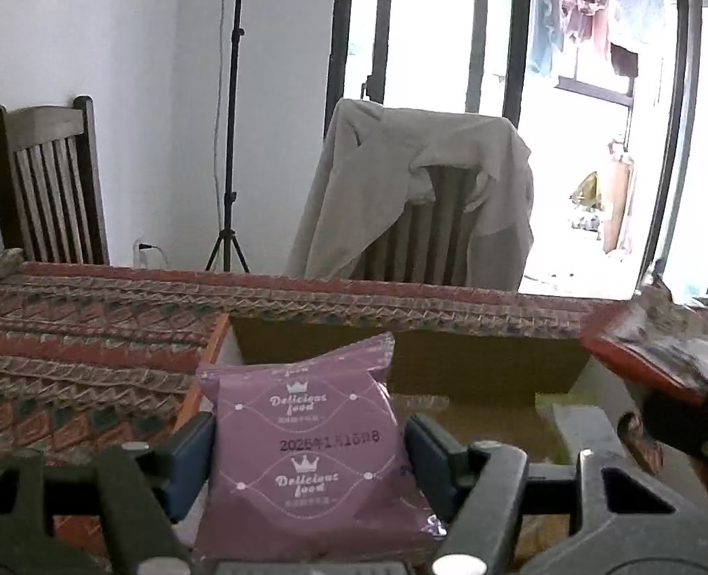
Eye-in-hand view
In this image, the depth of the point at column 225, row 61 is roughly 60.0 in.
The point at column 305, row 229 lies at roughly 49.0 in from the camera.
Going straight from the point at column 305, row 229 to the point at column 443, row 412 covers 35.0 in.
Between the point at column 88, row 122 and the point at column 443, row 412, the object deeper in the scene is the point at column 88, row 122.
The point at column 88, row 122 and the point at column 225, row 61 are 26.8 in apart.
